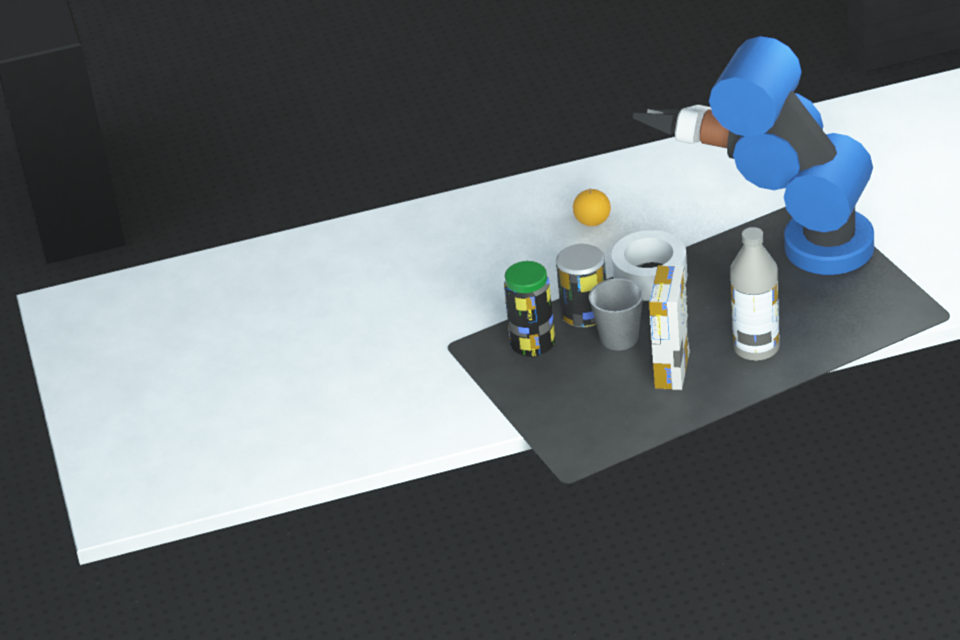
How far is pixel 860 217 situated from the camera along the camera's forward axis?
4.178m

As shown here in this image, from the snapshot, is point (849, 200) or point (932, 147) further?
point (932, 147)

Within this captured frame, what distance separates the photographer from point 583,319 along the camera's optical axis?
4.072 m

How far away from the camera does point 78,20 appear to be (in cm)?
617.2

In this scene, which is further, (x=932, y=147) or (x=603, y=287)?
(x=932, y=147)

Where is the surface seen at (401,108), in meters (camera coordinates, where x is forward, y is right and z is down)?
(5.776, -0.168, -0.454)

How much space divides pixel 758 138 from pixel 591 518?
3.126 feet

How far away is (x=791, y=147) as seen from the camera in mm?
4037

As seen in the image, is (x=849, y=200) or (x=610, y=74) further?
(x=610, y=74)

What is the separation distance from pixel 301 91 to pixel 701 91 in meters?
0.871

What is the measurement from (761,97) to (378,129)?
1.855m

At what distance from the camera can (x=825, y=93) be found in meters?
5.674

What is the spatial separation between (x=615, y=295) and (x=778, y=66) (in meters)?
0.419

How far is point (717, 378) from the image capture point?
13.014 feet

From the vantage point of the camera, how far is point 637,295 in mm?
4026

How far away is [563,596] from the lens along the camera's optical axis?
4.591 metres

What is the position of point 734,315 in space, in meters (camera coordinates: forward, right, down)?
(3.963, 0.375, -0.007)
